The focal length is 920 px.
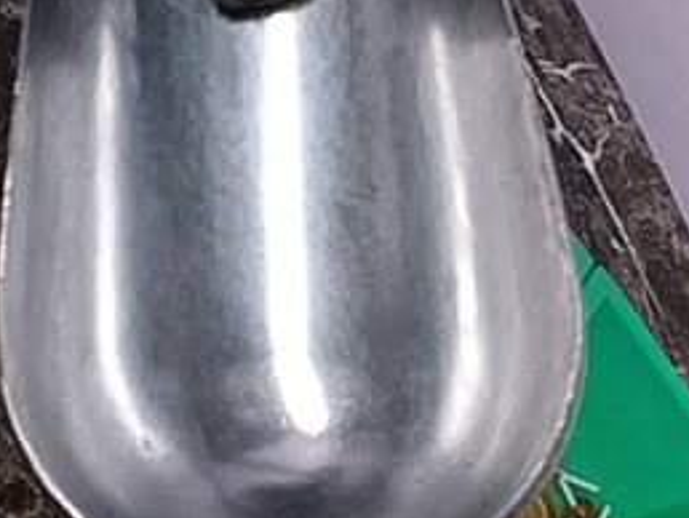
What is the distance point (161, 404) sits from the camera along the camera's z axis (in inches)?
4.37

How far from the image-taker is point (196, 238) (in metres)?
0.122

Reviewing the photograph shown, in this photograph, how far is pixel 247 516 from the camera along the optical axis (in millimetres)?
104

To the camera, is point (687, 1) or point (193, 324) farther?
point (687, 1)

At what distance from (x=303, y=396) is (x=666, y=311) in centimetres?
45.0

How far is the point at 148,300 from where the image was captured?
11.6 cm

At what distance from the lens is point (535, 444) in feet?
0.335

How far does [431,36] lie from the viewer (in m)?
0.130

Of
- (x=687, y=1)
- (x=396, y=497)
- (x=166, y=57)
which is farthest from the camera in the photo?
(x=687, y=1)

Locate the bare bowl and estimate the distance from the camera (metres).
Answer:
(284, 244), 0.125 metres

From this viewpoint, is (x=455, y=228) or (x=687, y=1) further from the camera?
(x=687, y=1)

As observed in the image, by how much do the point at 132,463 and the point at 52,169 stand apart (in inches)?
1.54

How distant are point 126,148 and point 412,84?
0.041m

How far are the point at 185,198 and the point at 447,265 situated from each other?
0.036 meters

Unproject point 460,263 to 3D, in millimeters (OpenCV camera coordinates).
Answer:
(15, 1, 119)

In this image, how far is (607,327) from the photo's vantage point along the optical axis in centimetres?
35.1

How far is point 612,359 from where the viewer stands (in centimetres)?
35.7

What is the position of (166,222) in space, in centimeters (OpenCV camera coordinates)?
(-2.4, -0.5, 12.1)
